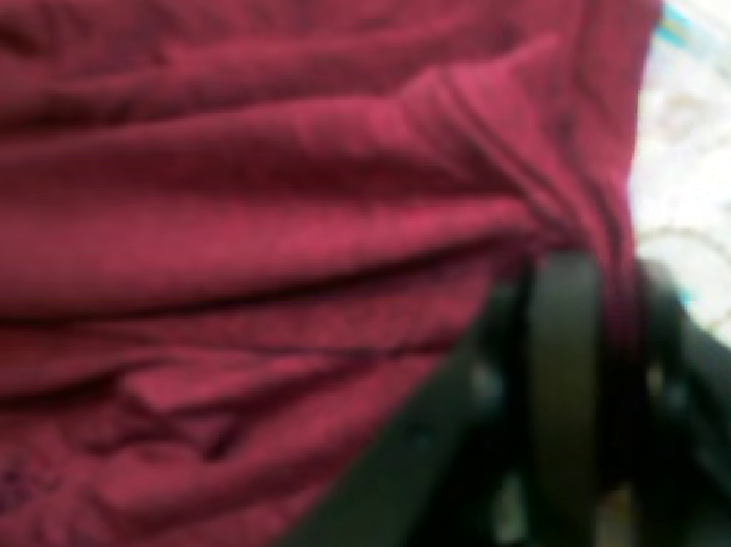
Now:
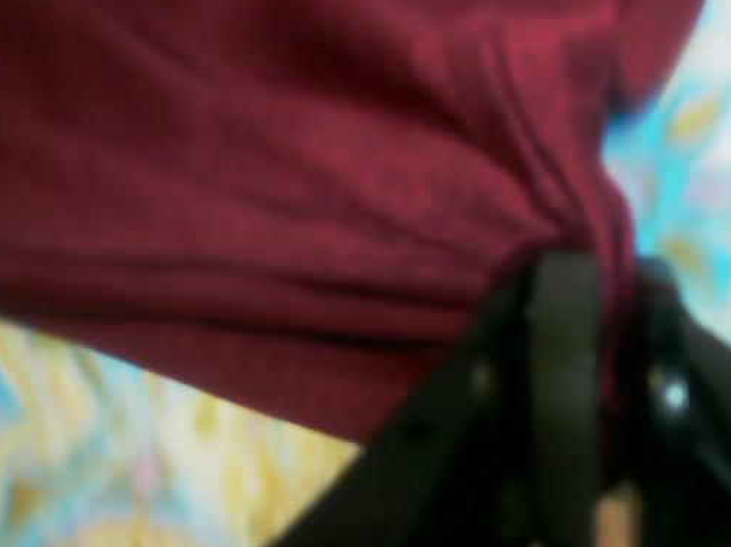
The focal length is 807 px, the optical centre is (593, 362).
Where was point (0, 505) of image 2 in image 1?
out of view
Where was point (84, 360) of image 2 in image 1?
out of view
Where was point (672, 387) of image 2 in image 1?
on the gripper
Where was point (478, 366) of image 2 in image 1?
on the gripper
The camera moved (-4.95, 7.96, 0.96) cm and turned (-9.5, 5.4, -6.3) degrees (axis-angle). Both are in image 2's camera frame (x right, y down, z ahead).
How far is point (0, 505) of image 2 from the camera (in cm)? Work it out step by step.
In image 1: out of view, so can't triangulate
Depth: about 21.8 cm
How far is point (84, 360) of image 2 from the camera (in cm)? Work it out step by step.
In image 1: out of view, so can't triangulate
Depth: about 21.4 cm
